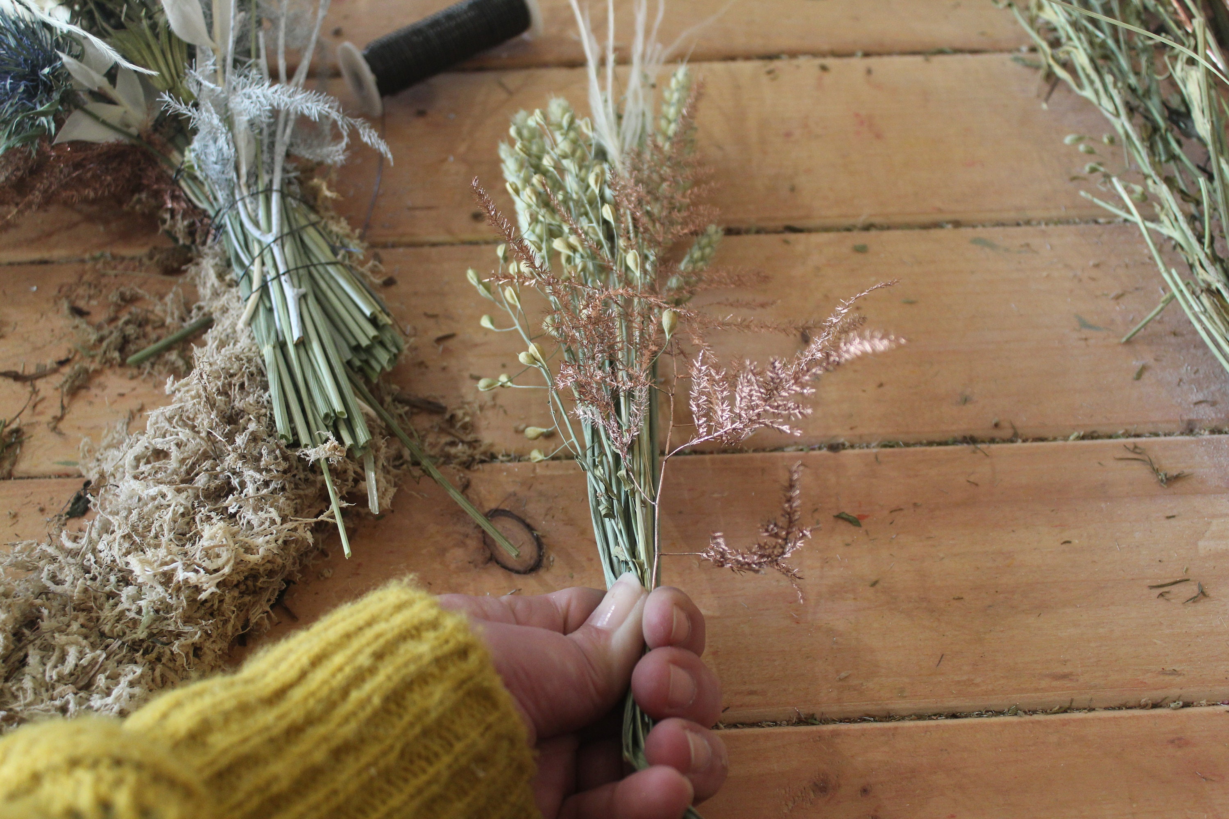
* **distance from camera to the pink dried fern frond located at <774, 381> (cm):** 40
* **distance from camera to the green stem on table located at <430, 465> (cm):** 50
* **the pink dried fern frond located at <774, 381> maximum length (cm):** 11
